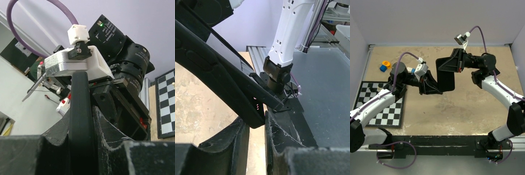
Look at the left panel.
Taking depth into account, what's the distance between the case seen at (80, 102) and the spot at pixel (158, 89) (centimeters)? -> 65.2 centimeters
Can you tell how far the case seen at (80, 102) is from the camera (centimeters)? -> 9.6 centimeters
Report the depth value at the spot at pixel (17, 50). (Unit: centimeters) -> 118.4 centimeters
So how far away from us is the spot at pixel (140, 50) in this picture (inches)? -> 10.4 inches
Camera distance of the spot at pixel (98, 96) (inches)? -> 7.4 inches
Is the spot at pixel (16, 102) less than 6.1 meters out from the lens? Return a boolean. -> true
